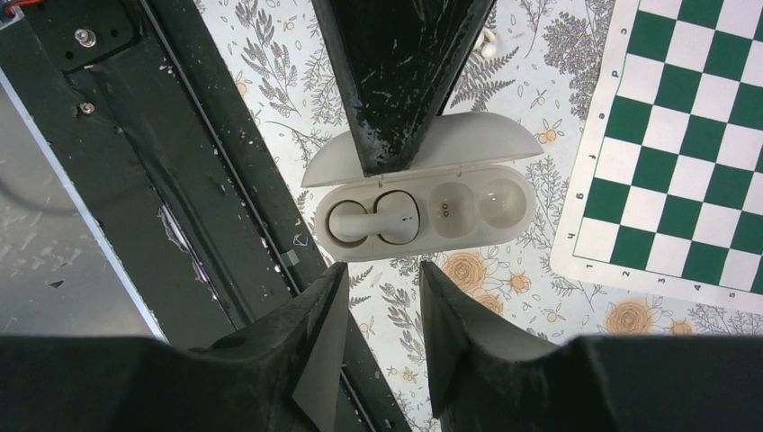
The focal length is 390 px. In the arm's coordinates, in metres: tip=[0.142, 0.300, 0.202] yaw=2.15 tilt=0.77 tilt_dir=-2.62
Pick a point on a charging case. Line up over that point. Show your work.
Charging case: pixel (472, 195)
Going straight down, the gripper lands at: (374, 216)
Error right in the picture: about 0.025 m
Error up in the picture: about 0.029 m
Picture right, in the arm's axes = (cos(yaw), sin(yaw)) = (cos(2.15), sin(2.15)) = (-0.547, 0.837)
Picture up, in the arm's axes = (-sin(yaw), cos(yaw)) = (-0.837, -0.547)
Move = error right * picture right + error up * picture up = 0.025 * (-0.547, 0.837) + 0.029 * (-0.837, -0.547) = (-0.038, 0.005) m
Goal = tip + move = (0.142, 0.300) + (-0.038, 0.005) = (0.104, 0.305) m
Distance to move = sqrt((-0.038)^2 + 0.005^2) = 0.038 m
Lined up to begin with (within 0.02 m)? 0.038 >= 0.02, so no
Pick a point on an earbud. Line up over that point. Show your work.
Earbud: pixel (390, 222)
Going straight down, the gripper lands at: (374, 216)
Error right in the picture: about 0.001 m
Error up in the picture: about 0.022 m
Picture right, in the arm's axes = (cos(yaw), sin(yaw)) = (cos(2.15), sin(2.15)) = (-0.547, 0.837)
Picture up, in the arm's axes = (-sin(yaw), cos(yaw)) = (-0.837, -0.547)
Move = error right * picture right + error up * picture up = 0.001 * (-0.547, 0.837) + 0.022 * (-0.837, -0.547) = (-0.019, -0.011) m
Goal = tip + move = (0.142, 0.300) + (-0.019, -0.011) = (0.123, 0.289) m
Distance to move = sqrt((-0.019)^2 + (-0.011)^2) = 0.022 m
Lined up to begin with (within 0.02 m)? 0.022 >= 0.02, so no
